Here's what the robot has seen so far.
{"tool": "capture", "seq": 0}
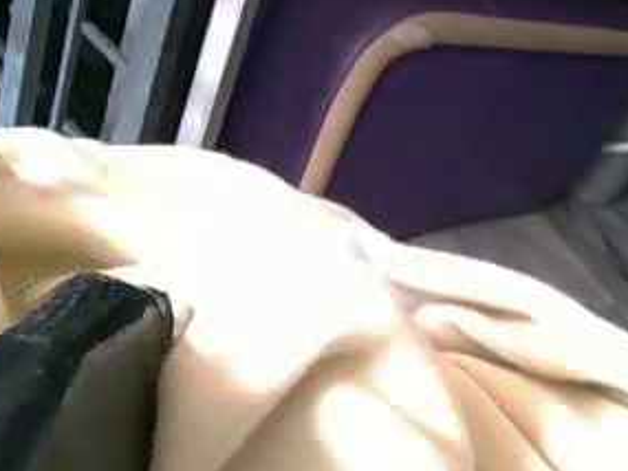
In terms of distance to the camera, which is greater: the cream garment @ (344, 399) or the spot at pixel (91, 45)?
The more distant is the spot at pixel (91, 45).
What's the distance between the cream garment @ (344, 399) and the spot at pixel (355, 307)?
Straight line: 0.5 inches.
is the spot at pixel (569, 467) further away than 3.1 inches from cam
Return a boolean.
True
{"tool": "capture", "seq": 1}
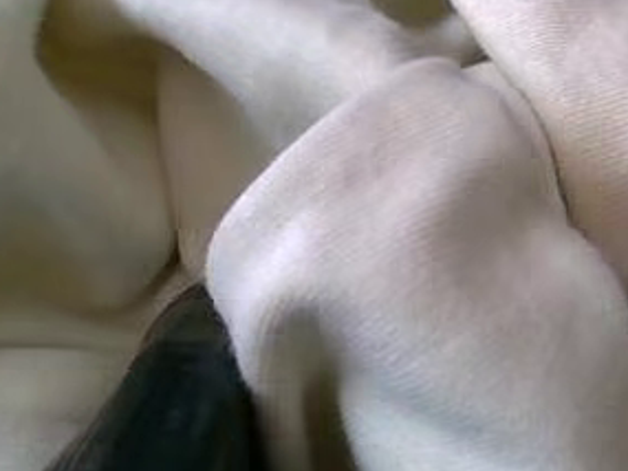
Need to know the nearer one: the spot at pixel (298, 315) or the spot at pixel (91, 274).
Looks like the spot at pixel (298, 315).
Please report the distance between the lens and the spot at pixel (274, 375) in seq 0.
Its depth is about 3.7 inches.
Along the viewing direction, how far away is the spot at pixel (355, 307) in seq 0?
4.2 inches or so.
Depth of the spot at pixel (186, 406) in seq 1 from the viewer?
About 2.6 inches from the camera.
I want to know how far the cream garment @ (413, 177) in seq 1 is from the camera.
The cream garment @ (413, 177) in seq 1 sits about 2.6 inches away.
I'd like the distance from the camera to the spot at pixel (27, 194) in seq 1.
Depth: 3.6 inches.
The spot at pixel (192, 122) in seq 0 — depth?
The camera is 43.9 inches from the spot at pixel (192, 122) in seq 0.
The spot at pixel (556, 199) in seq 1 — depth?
That's 2.9 inches.
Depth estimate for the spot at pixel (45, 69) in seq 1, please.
Somewhere near 3.7 inches.
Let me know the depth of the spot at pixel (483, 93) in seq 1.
Close to 2.9 inches.
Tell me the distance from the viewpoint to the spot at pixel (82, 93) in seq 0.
44.8 inches from the camera.
